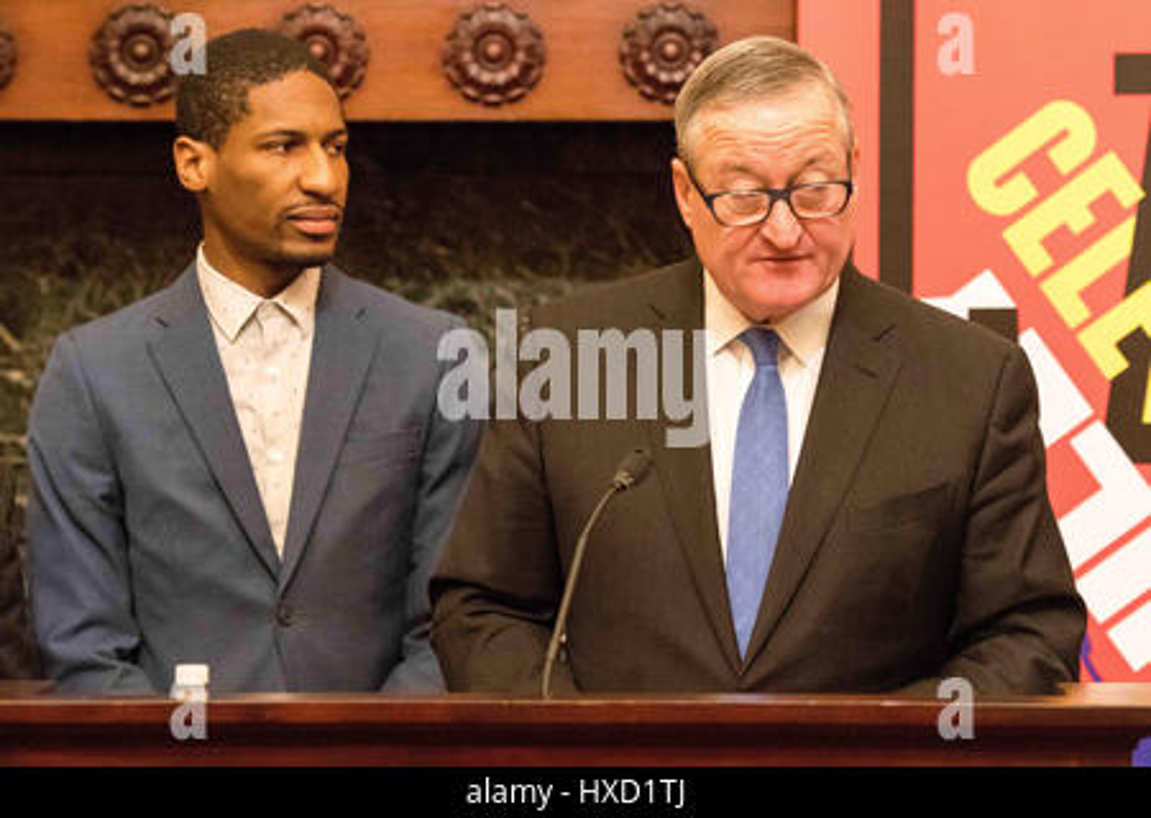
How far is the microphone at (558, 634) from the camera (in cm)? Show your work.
Edge pixels: (645, 451), (541, 694)
Physical size across the line of sight ≈ 21.2 cm
Size in the image = sqrt((645 - 541)^2 + (694 - 451)^2) = 264 px
Focal length ≈ 3830 px
Distance = focal length * physical size / size in the image = 3830 * 21.2 / 264 = 307.6 cm
